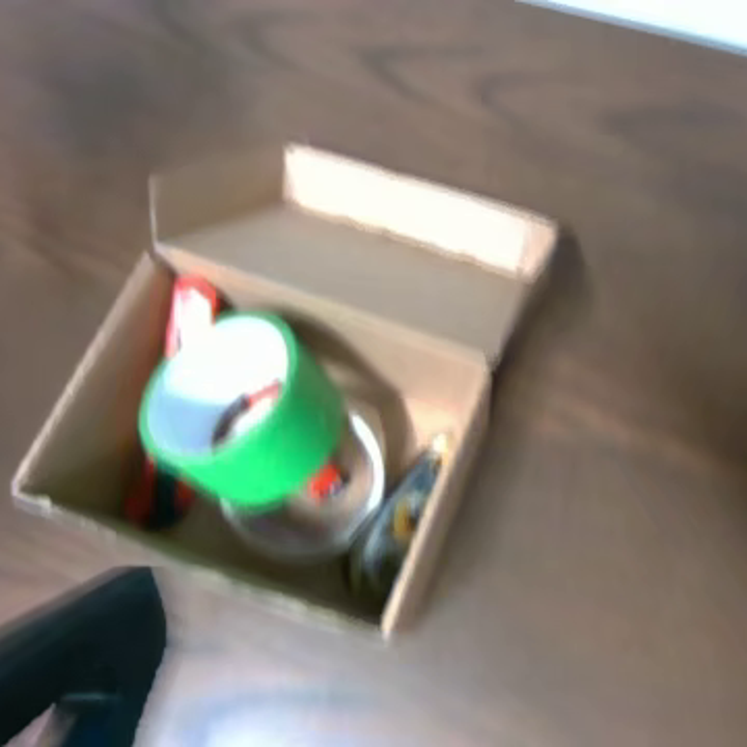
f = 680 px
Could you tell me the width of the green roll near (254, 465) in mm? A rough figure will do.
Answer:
82 millimetres
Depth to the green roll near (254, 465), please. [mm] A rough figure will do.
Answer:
314 millimetres
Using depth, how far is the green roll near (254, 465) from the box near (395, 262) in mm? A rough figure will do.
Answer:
155 millimetres
